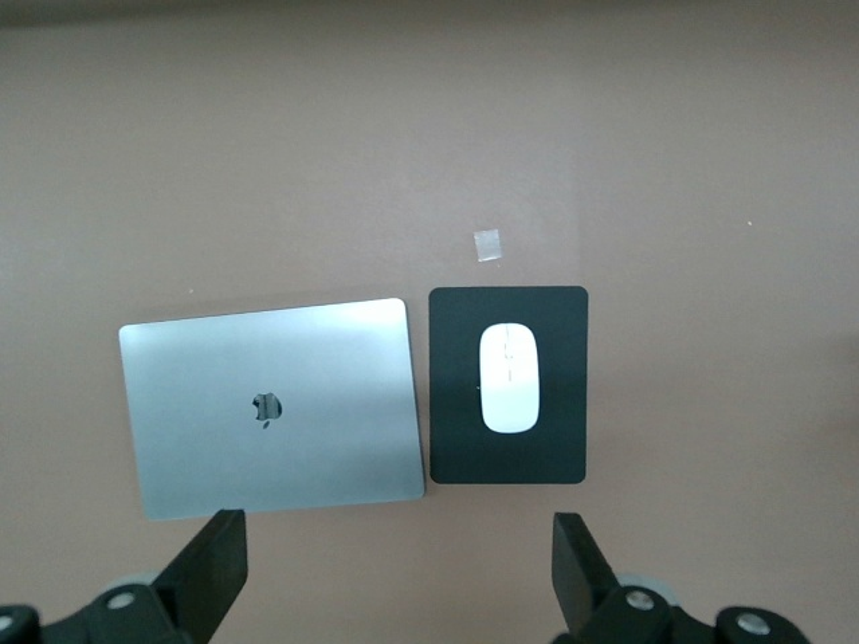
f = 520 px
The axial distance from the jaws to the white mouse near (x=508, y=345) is 0.365 metres.
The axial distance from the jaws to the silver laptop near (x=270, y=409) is 0.373 metres.
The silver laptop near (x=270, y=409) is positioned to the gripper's left.
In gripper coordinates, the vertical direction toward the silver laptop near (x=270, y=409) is down.
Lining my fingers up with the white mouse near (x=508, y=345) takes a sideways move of 0.085 metres to the right.
